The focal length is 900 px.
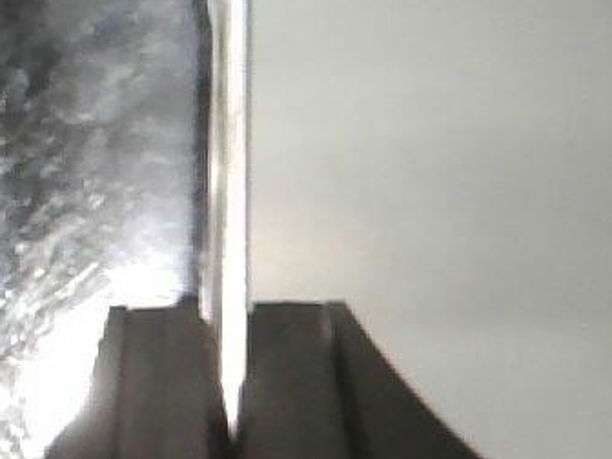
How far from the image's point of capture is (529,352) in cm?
108.2

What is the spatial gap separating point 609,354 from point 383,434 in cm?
109.4

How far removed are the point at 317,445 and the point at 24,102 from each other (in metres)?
0.101

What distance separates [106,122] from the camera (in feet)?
0.549

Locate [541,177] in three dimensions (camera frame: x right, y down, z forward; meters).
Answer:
(0.266, -0.061, 1.063)

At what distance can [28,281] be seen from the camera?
16.1 centimetres

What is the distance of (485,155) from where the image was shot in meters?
1.046

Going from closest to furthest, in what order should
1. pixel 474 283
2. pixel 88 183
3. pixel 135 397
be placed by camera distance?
pixel 135 397 < pixel 88 183 < pixel 474 283

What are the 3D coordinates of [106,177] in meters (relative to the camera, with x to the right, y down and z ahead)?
(-0.037, -0.009, 0.165)

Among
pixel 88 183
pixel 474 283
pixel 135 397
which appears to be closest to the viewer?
pixel 135 397

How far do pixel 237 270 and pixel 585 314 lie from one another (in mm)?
1002

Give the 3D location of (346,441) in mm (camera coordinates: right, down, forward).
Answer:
(4, 21, 96)

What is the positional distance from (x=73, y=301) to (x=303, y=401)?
0.072 metres

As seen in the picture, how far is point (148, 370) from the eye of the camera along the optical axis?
0.104 m

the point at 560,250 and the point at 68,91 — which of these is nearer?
the point at 68,91

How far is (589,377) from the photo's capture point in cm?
111.6

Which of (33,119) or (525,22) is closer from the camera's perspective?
(33,119)

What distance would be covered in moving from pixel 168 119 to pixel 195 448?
86 millimetres

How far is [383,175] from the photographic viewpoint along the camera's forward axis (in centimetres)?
104.4

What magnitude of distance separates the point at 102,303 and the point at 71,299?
0.060 feet

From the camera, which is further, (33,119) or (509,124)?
(509,124)

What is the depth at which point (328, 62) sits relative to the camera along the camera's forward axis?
1.273 metres

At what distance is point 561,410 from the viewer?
1121 millimetres
